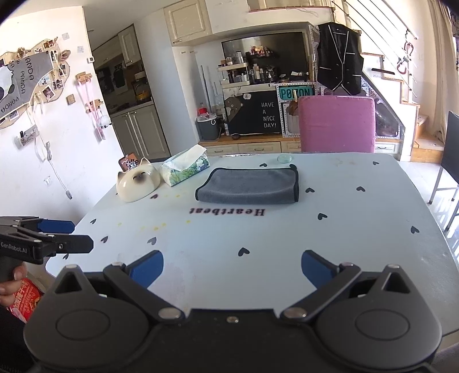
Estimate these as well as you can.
In order to be centred horizontally, the cat-shaped ceramic bowl @ (136, 183) would have to be shifted to the right.
Measured along the camera's axes, the move that sends the tissue pack @ (192, 161) to where the cat-shaped ceramic bowl @ (136, 183) is comes to 19.5 centimeters left, 8.3 centimeters down and 6.3 centimeters back.
